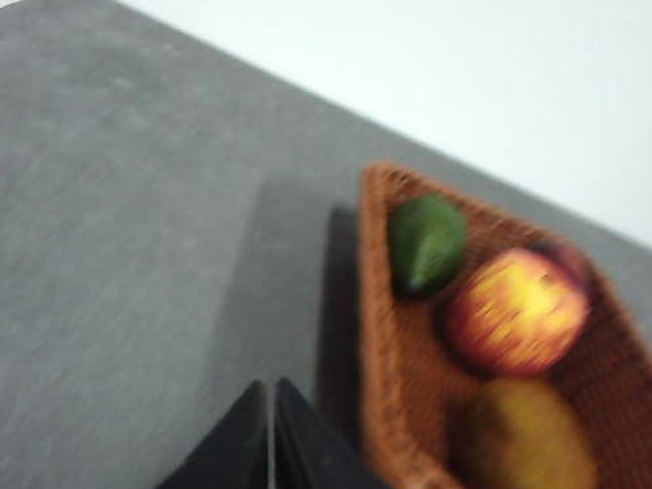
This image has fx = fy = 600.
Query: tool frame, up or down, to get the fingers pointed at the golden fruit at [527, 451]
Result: Move down.
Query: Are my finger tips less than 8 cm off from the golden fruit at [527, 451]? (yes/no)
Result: No
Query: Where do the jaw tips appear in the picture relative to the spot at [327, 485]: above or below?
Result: In the picture, the jaw tips are above the spot at [327, 485].
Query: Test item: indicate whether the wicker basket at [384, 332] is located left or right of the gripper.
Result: For the wicker basket at [384, 332], it's right.
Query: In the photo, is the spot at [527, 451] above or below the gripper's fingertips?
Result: The spot at [527, 451] appears below the gripper's fingertips in the photo.
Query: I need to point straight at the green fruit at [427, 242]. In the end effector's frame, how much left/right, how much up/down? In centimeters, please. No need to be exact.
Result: Go 10 cm right and 5 cm down.
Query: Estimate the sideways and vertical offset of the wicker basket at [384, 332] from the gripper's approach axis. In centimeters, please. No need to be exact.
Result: Shift 5 cm right and 6 cm down.
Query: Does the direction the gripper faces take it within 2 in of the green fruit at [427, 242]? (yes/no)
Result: No
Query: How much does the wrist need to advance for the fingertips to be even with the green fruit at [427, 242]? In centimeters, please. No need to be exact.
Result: About 25 cm along the axis.
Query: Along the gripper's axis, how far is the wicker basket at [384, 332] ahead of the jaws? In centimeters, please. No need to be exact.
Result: Roughly 14 cm.
